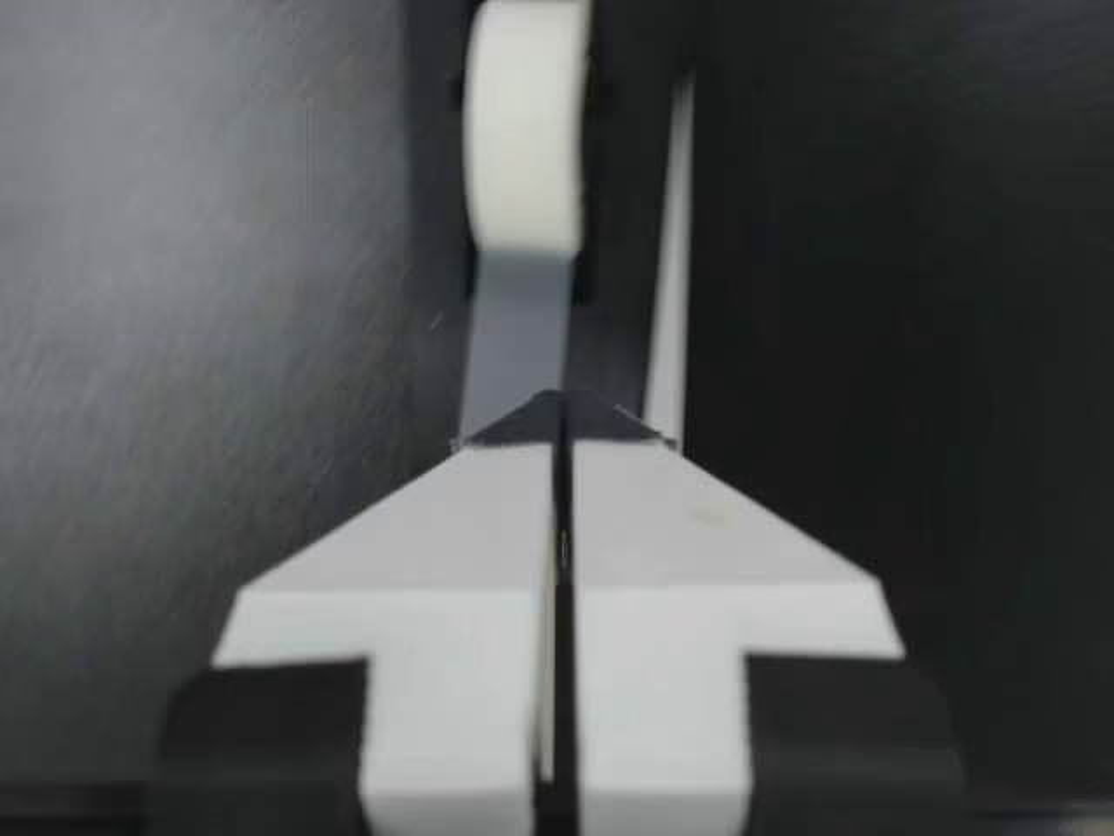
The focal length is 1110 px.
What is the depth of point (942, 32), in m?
0.260
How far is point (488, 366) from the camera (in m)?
0.221
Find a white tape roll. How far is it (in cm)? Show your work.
Location: (528, 51)
Endpoints: (464, 124), (579, 128)
Size in pixels = √((579 − 464)² + (128 − 124)²) = 115 px
True size ≈ 2.2 cm
Distance from the camera = focal length × true size / size in pixels = 1110 × 2.2 / 115 = 21.2 cm
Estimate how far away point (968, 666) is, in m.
0.272
